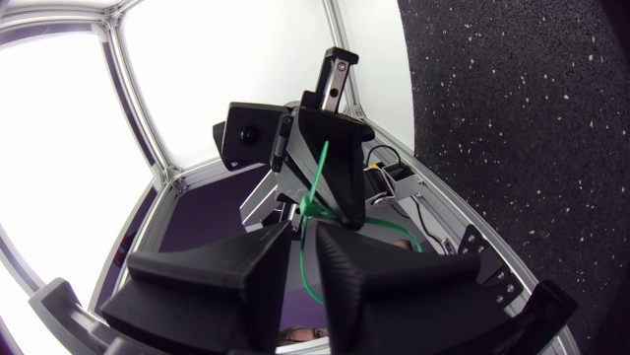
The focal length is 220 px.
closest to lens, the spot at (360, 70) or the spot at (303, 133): spot at (303, 133)
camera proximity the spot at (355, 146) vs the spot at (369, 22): spot at (355, 146)
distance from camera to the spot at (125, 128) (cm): 58.8
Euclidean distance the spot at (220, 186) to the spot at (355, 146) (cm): 180.1
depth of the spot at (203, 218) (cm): 153.6
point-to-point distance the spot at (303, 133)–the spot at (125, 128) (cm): 78.3
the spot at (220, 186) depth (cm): 177.6
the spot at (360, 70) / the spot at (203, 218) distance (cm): 147.3
